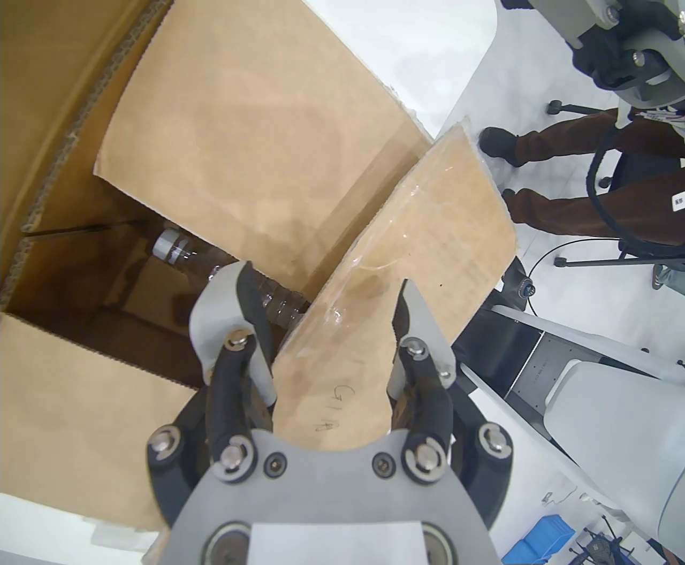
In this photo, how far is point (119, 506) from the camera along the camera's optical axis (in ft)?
0.464

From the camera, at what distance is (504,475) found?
0.063m

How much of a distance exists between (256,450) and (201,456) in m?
0.022

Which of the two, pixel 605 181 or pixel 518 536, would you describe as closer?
pixel 605 181

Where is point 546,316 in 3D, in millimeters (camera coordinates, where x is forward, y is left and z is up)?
(1383, -1203, -181)

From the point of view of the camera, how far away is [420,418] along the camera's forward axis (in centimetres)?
6.8

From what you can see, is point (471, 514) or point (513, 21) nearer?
point (471, 514)

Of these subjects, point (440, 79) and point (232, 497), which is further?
point (440, 79)

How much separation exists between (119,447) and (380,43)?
1.351 ft

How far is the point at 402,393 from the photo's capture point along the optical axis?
8.9 cm

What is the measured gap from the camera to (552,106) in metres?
1.008

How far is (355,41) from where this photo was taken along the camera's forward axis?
0.255 meters

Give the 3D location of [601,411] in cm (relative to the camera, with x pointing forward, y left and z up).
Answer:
(34.6, -40.1, -19.0)

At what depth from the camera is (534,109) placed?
3.314ft

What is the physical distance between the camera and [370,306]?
0.499ft

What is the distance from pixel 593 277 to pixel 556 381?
4.417ft

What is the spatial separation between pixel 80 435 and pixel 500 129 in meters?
1.337
